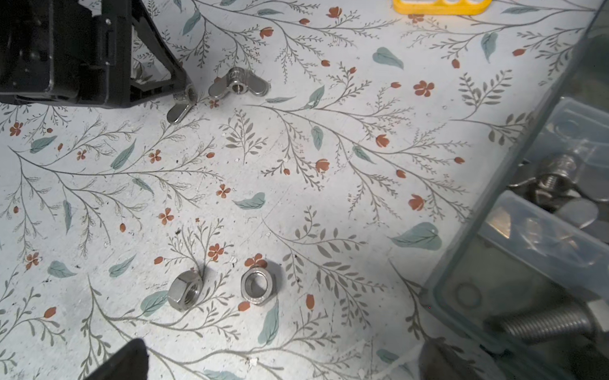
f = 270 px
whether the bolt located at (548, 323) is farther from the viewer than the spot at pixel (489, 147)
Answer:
No.
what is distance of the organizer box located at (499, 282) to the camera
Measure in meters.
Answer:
0.187 meters.
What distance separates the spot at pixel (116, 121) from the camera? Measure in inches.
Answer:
11.0 inches.
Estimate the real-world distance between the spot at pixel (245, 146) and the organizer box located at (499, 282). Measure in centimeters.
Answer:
21.3 centimeters.
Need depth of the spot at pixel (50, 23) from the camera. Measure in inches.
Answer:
5.1 inches.
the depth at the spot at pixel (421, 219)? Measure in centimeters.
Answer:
20.8 centimeters.
